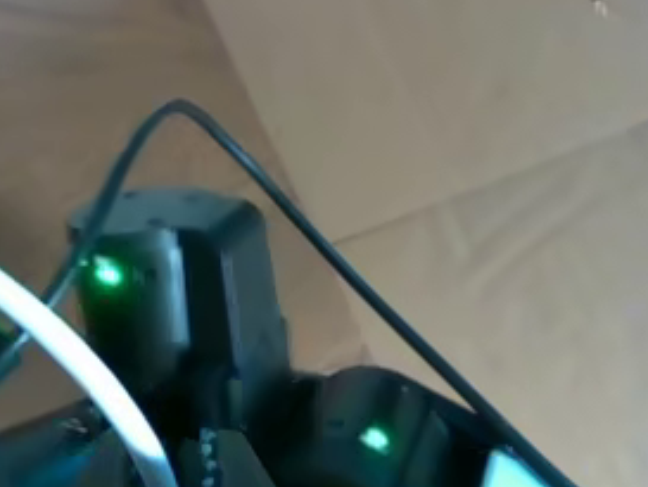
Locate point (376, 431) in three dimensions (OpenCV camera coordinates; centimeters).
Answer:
(1.7, 6.6, 28.6)

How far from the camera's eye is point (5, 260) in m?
0.506

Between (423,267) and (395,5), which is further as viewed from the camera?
(423,267)

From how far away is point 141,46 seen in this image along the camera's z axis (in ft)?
2.446

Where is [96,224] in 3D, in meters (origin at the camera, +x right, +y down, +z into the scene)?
(-0.082, -0.007, 0.270)

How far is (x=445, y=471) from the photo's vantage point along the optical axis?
28.6 centimetres

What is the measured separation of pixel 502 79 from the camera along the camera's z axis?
0.794 metres

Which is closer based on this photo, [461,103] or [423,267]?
[461,103]

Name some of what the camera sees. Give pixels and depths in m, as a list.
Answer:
- cardboard wall [594,34]: 0.753 m

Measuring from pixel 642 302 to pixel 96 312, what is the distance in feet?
2.167

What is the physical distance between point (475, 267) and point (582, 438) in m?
0.202

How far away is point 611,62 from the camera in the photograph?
75.5 centimetres

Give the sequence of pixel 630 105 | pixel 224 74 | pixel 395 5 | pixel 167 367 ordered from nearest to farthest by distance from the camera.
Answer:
pixel 167 367
pixel 630 105
pixel 395 5
pixel 224 74

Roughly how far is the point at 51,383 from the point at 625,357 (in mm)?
572

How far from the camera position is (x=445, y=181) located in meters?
0.848

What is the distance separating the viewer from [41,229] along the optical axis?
1.790 feet

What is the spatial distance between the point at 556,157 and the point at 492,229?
3.80 inches

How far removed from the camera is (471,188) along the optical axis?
840 mm
